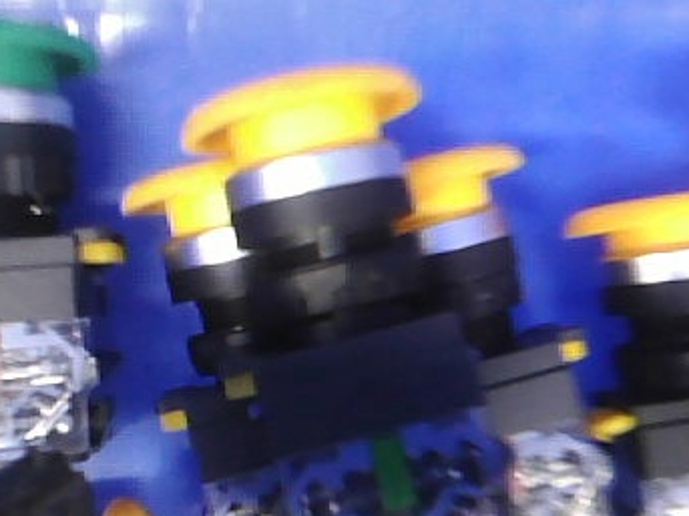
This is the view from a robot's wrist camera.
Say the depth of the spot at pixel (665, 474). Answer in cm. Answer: 17 cm
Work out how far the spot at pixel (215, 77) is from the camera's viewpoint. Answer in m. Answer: 0.21 m
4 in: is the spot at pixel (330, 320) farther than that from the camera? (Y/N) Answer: Y
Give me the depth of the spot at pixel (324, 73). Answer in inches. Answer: 6 in
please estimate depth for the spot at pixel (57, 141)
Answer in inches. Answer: 7 in
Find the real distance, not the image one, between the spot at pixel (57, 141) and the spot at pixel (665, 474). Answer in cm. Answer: 12 cm
